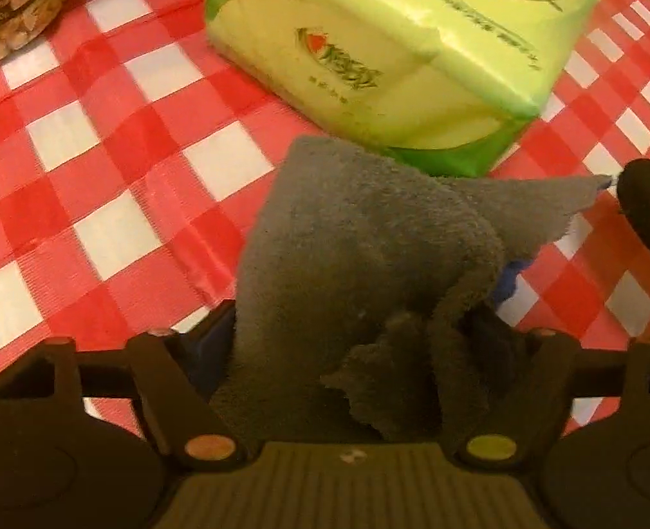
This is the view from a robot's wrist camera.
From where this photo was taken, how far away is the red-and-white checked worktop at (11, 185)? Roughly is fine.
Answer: 164 millimeters
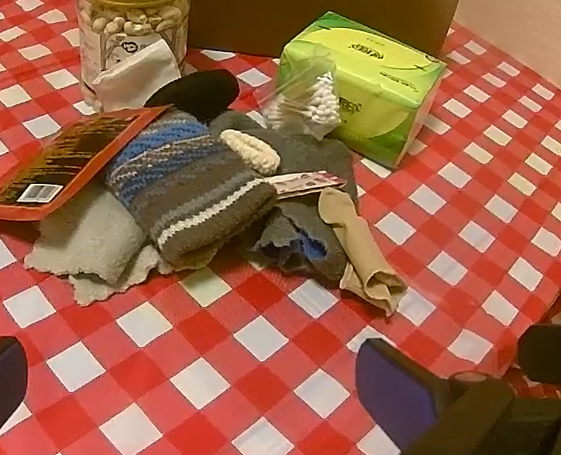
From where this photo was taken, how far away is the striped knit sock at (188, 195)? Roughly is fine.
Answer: 391 millimeters
